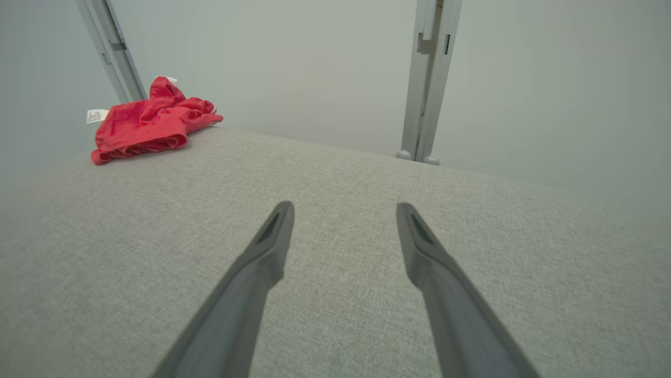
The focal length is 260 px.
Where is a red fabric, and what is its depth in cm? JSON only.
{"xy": [148, 125], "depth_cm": 42.0}
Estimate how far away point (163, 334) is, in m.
0.171
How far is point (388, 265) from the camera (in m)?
0.206
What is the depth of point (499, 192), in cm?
29.3
